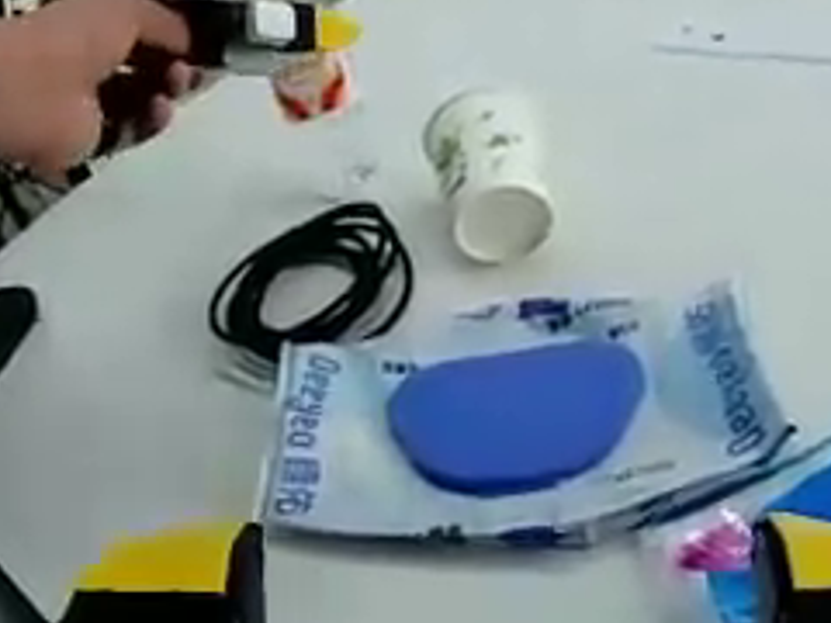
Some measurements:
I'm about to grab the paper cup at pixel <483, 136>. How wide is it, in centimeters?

5.4 cm.

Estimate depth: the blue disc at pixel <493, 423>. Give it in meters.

0.290 m.

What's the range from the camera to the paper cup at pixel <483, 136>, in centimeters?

38.6 cm.

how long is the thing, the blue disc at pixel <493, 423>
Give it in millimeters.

101 mm.

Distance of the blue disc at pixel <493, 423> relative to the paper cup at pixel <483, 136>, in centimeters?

15.9 cm.

